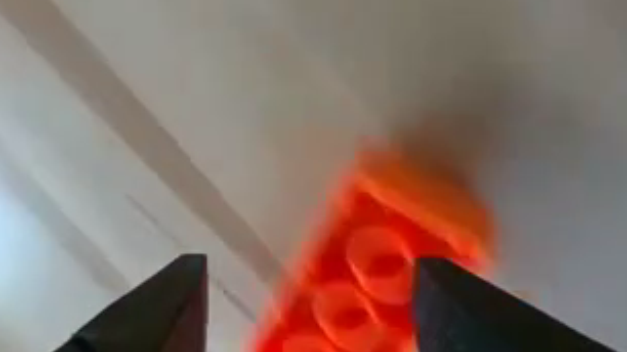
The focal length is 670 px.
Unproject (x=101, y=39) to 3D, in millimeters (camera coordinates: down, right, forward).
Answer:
(-33, -51, 156)

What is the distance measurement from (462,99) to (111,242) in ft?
0.331

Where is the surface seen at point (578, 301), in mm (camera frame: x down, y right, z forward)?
(28, 58, 150)

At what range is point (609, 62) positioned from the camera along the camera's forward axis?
12.9 cm

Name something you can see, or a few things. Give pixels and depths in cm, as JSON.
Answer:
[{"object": "orange brick", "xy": [363, 297], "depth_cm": 13.6}]

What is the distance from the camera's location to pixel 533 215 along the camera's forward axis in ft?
0.476

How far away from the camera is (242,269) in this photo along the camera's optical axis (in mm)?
171

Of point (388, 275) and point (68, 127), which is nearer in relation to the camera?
point (388, 275)

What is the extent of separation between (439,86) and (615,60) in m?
0.033

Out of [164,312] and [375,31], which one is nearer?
[164,312]

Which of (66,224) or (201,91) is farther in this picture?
(66,224)

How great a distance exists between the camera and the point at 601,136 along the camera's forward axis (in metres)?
0.135

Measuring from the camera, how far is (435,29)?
135 millimetres

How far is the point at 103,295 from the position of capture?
188mm

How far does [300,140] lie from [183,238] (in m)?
0.044

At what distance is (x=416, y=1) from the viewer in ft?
0.440

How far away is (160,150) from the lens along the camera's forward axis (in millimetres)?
164
